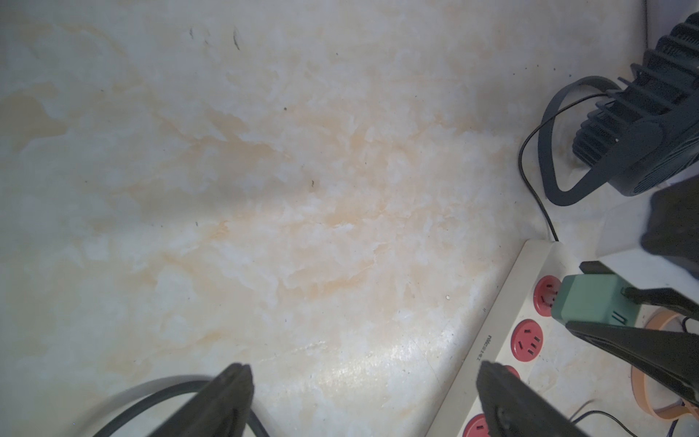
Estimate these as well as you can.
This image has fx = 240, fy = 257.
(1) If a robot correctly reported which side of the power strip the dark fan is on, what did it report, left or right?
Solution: right
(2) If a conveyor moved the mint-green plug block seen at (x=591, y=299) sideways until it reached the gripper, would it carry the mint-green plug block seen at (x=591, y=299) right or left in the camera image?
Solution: left
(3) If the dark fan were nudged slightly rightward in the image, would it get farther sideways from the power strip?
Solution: yes
